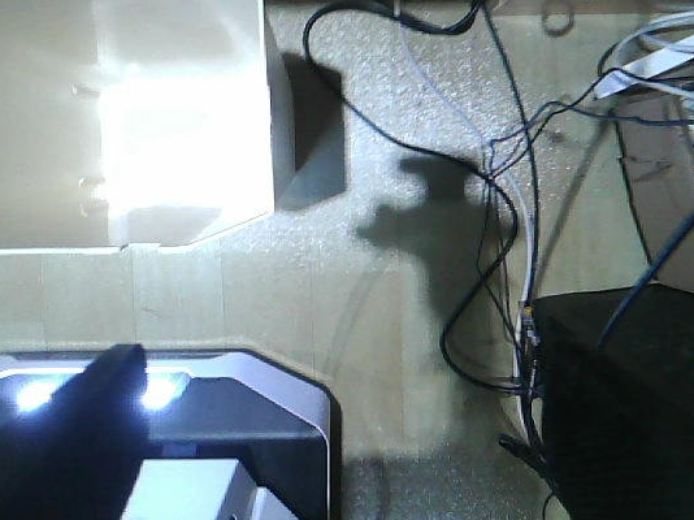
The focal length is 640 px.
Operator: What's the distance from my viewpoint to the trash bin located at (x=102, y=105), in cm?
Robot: 73.9
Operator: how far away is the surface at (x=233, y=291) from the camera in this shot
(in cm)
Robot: 89.5
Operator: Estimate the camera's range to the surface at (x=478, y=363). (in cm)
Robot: 90.1
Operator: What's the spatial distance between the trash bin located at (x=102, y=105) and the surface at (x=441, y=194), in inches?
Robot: 17.3
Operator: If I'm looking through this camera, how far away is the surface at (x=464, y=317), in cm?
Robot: 89.2
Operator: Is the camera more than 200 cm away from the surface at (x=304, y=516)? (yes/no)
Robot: No.
